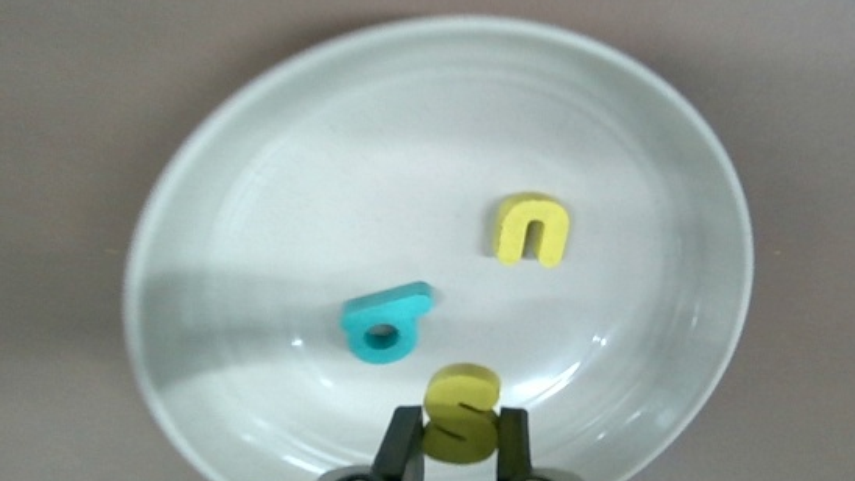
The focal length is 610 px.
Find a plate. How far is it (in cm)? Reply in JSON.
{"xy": [354, 172], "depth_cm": 18.8}
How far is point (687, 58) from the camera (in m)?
0.197
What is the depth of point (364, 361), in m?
0.208
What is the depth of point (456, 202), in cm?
19.9
